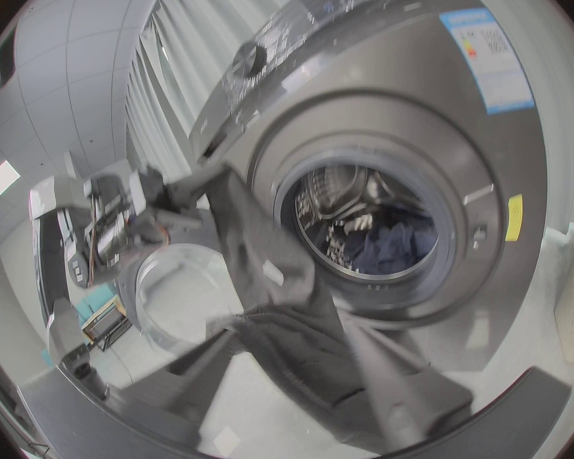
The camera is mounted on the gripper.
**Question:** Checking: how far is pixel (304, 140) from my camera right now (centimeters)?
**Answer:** 23.3 cm

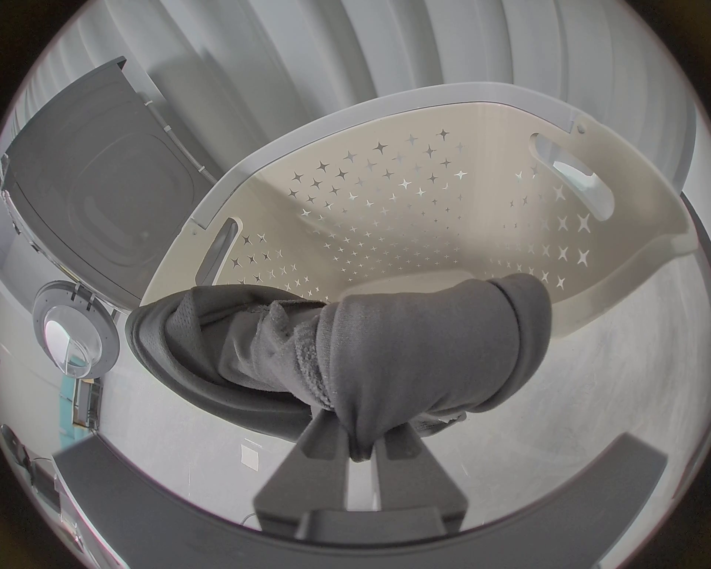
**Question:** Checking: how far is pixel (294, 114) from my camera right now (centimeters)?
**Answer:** 42.8 cm

